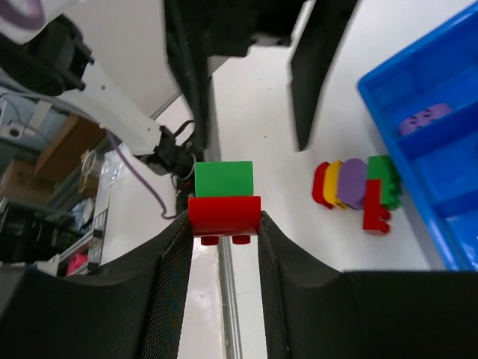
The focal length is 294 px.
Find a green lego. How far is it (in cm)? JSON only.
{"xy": [223, 180], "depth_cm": 15.2}
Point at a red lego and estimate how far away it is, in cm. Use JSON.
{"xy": [224, 215], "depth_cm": 12.5}
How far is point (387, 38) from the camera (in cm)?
45.4
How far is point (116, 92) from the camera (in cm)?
47.2
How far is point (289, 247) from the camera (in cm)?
9.7
